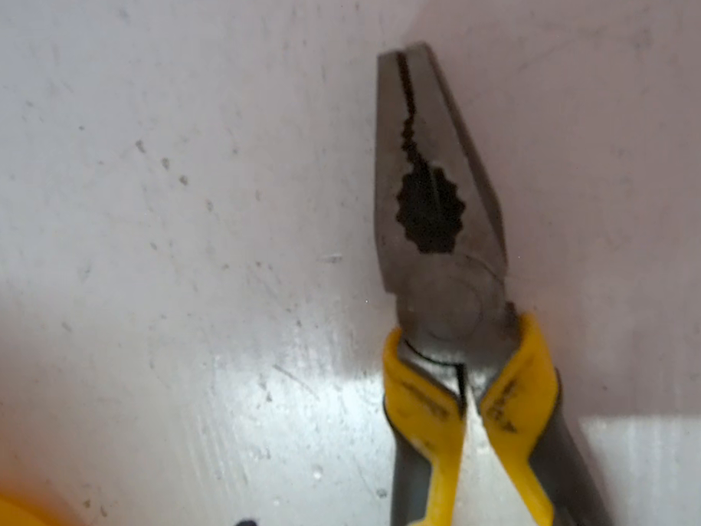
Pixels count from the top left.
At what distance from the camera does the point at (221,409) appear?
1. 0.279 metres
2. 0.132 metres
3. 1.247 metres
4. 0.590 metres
2
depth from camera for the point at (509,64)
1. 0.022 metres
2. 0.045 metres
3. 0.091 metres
3
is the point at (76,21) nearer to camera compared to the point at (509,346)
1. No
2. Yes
1
